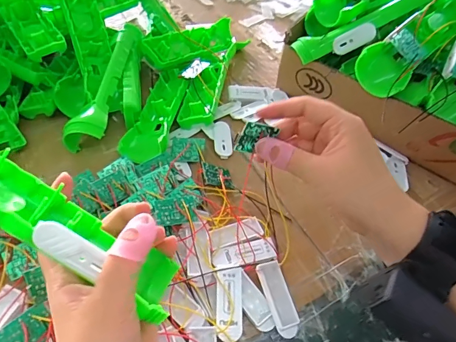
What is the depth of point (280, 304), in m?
0.299
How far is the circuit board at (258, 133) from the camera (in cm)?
29.7
